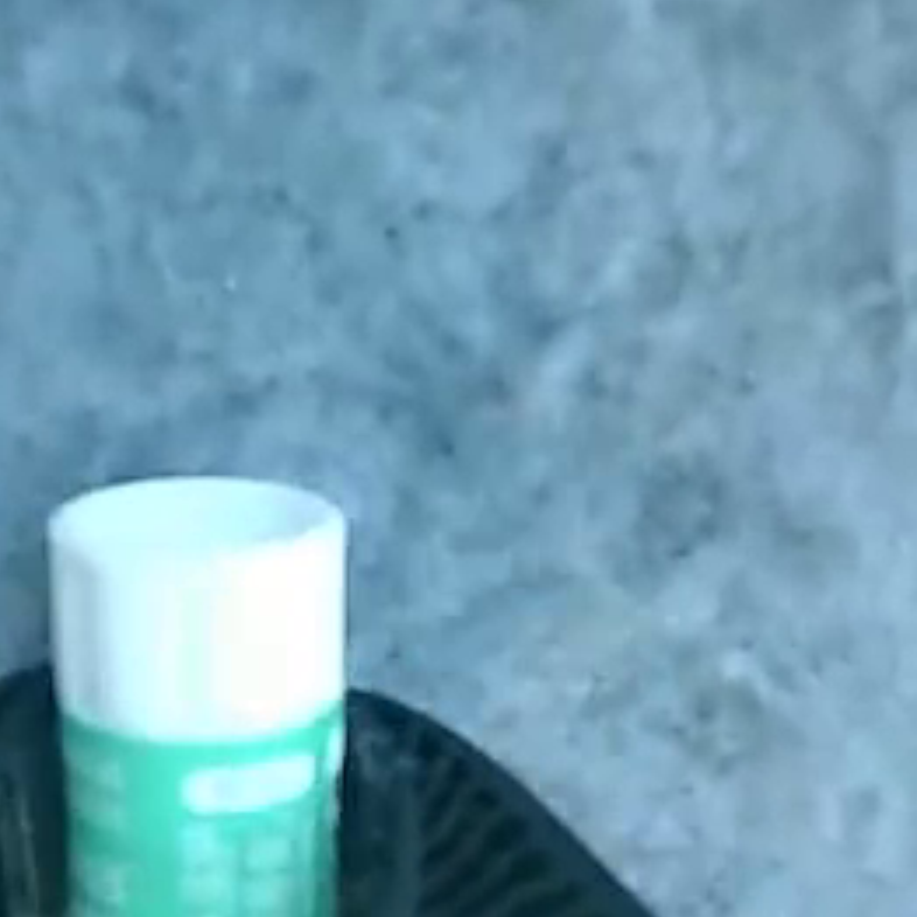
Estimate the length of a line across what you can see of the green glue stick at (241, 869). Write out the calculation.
True span ≈ 1.8 cm
Edges: (71, 869), (334, 869)
Apparent span = 334 - 71 = 263 px
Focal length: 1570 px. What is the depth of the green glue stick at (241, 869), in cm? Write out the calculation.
Depth = focal length * true span / apparent span = 1570 * 1.8 / 263 = 10.7 cm
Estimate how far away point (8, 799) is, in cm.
10.8
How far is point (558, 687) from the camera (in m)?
0.123
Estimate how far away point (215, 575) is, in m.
0.103
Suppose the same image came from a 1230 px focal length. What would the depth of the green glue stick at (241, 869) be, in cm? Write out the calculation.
Depth = focal length * true span / apparent span = 1230 * 1.8 / 263 = 8.4 cm
